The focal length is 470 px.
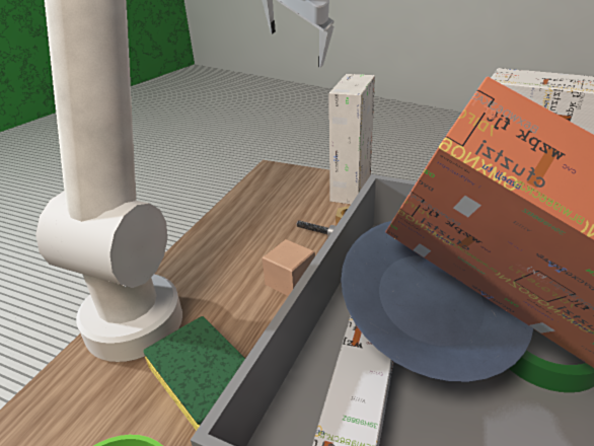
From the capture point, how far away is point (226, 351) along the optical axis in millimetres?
443

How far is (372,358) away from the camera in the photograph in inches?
16.10

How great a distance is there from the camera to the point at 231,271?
580 mm

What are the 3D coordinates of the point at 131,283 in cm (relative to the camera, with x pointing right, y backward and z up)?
(-15.1, -42.5, -5.5)

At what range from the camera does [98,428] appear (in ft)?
1.344

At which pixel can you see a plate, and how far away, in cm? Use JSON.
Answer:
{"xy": [427, 313], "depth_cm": 42.1}

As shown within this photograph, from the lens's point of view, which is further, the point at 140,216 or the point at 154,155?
the point at 154,155

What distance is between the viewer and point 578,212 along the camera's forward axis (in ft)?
0.839

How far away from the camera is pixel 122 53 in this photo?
0.384 meters

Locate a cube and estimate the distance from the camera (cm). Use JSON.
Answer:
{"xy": [286, 266], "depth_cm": 51.6}

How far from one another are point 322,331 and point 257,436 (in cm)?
12.9

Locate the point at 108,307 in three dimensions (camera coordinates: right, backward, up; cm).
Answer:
(-18.3, -45.4, -8.2)

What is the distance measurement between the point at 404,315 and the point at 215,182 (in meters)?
2.121

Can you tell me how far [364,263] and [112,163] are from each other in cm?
24.2

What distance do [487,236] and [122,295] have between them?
32.8 cm

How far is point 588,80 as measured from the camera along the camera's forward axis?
52.3 cm

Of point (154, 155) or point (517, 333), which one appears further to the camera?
point (154, 155)

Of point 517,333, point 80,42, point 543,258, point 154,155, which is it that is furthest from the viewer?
point 154,155

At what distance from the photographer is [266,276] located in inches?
21.43

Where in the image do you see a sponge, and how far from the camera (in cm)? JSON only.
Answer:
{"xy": [194, 367], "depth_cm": 42.9}

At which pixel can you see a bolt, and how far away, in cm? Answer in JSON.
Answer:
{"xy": [315, 227], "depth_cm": 62.8}
